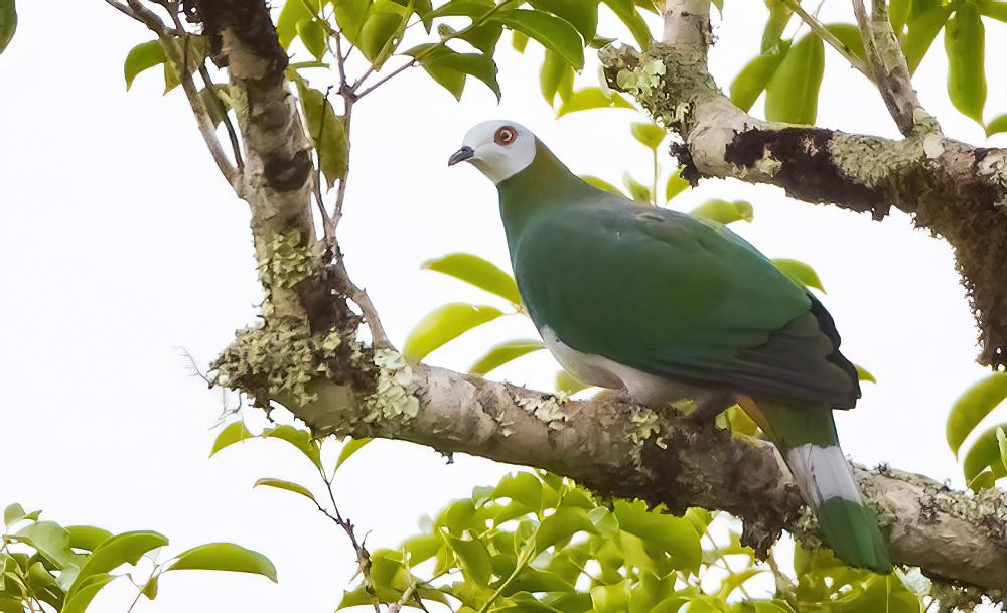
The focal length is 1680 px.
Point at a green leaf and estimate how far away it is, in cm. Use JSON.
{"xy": [224, 560], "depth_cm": 124.9}
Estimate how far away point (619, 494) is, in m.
1.309
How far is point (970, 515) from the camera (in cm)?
132.0
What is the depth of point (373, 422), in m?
1.230
